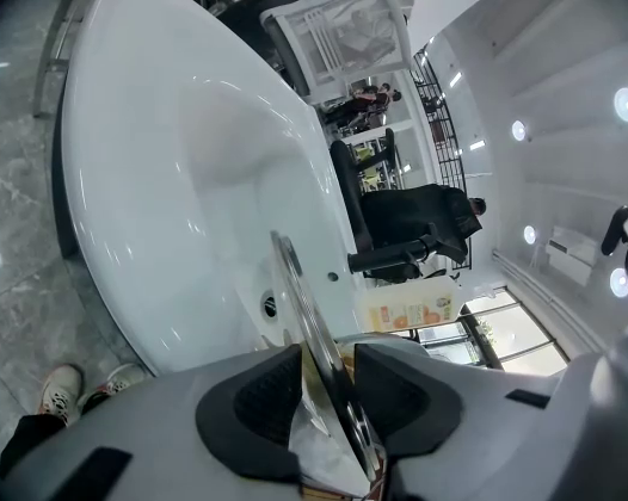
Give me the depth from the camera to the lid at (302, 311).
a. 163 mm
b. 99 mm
b

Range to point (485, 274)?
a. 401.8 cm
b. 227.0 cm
a

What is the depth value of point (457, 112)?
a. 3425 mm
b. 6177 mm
a

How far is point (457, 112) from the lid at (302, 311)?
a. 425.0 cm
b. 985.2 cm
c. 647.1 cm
c

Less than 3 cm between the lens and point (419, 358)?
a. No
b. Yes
a

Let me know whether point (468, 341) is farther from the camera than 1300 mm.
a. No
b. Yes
b

